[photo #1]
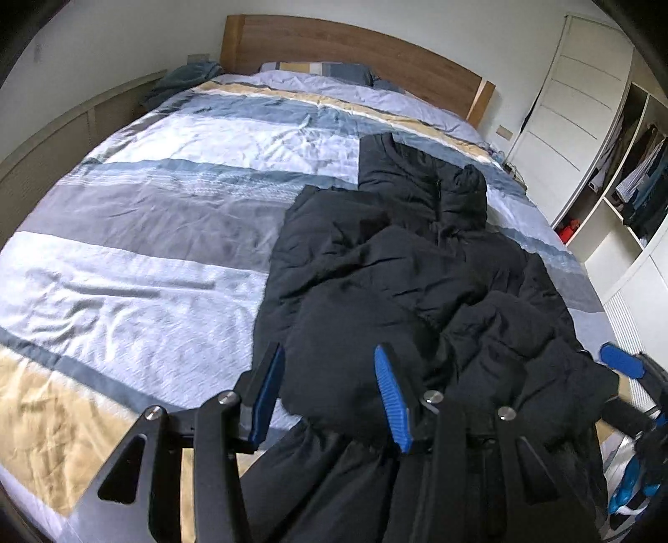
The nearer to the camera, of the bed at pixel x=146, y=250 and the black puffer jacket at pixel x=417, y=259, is the black puffer jacket.
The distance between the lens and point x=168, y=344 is 21.4 cm.
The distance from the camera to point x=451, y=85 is 123.2 cm.
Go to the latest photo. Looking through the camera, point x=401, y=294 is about 20.6 cm away.
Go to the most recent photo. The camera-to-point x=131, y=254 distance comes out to 26.1 cm.
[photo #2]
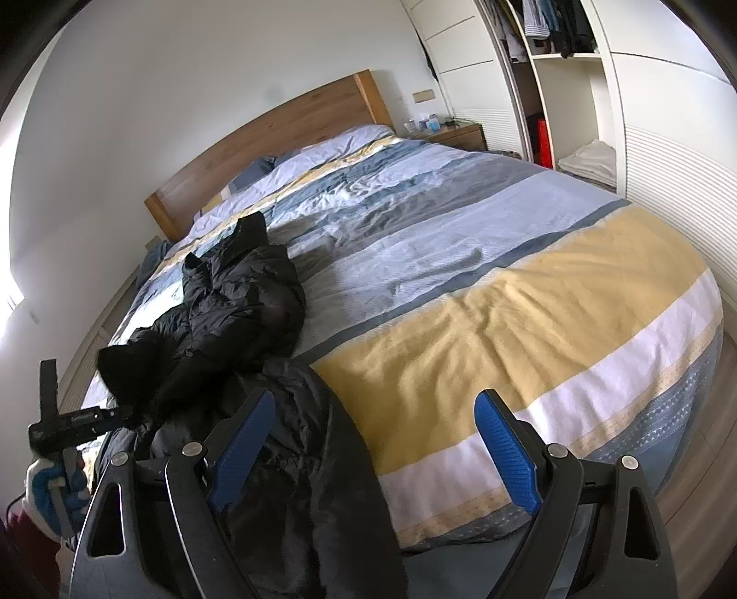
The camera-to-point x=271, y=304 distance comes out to 36.1 cm.
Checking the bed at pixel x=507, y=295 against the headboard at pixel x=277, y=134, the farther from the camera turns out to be the headboard.
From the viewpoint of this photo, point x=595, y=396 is 18.1 cm away.
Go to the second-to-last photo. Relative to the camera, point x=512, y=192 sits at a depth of 86.5 cm.
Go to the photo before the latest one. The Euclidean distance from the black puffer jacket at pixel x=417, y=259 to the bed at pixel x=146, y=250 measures 32.5 cm.
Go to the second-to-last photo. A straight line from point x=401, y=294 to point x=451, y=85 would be 186.4 cm long.
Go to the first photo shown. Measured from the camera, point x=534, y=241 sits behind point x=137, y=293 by 35.6 cm.
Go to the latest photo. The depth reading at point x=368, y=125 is 143.7 cm.
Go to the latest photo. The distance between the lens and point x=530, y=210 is 39.0 cm.
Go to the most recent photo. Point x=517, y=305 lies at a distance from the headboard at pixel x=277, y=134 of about 189.9 cm.
